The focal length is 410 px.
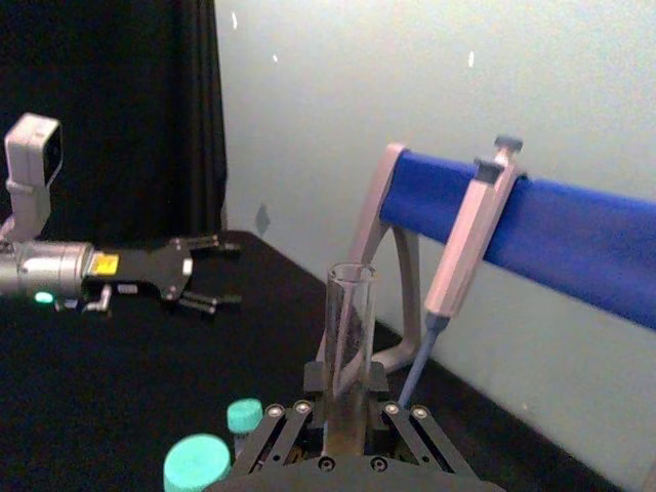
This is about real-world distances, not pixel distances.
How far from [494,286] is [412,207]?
154 mm

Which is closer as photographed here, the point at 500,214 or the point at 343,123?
the point at 500,214

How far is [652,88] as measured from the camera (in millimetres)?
309

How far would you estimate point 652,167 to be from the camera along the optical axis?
0.32 m

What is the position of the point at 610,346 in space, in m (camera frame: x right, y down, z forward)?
(0.255, 0.090, 0.358)

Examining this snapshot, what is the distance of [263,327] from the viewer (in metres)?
0.57

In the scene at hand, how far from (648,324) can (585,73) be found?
0.23 m

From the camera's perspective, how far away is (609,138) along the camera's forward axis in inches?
13.26

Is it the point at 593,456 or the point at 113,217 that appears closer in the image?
the point at 593,456

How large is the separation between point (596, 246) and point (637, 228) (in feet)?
0.08

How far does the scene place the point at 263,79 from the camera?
2.604ft

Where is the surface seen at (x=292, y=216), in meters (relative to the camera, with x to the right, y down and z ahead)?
(-0.063, -0.057, 0.790)

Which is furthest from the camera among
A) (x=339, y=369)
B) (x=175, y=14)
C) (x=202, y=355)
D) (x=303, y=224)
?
(x=175, y=14)

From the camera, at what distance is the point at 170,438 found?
1.234 ft

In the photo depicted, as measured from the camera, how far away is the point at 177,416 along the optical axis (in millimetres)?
401

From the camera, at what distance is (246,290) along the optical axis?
670 millimetres

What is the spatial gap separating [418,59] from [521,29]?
12.8cm

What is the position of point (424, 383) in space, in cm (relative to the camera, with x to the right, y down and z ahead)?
(11.9, 16.4, 48.0)

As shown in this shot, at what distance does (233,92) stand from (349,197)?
0.46 meters

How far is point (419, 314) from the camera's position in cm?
50.1

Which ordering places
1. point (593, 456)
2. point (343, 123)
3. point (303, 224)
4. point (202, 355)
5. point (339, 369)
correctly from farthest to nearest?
point (303, 224)
point (343, 123)
point (202, 355)
point (593, 456)
point (339, 369)

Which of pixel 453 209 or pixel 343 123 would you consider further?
pixel 343 123

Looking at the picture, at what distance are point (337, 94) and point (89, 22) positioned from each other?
56.4 centimetres
